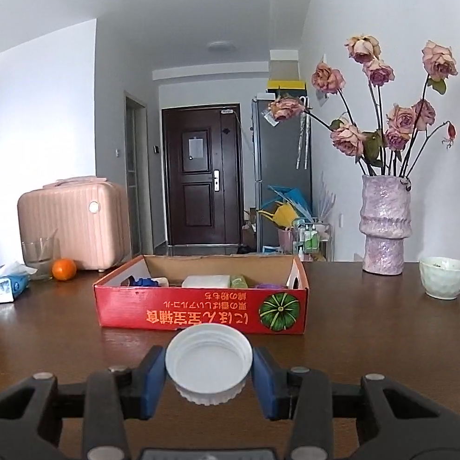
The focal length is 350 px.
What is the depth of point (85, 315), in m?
0.59
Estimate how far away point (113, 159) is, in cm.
331.4
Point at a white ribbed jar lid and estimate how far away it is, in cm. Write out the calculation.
Position in the image: (208, 367)
Opposite edges: (165, 357), (249, 370)
Size in the image = sqrt((249 - 165)^2 + (370 - 357)^2) = 85 px
Actual size ≈ 3.2 cm
Distance = focal length * actual size / size in the image = 350 * 3.2 / 85 = 13.2 cm
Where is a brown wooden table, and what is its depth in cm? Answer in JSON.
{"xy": [46, 346], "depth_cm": 46.4}
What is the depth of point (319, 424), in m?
0.07
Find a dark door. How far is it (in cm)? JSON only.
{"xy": [200, 198], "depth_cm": 506.7}
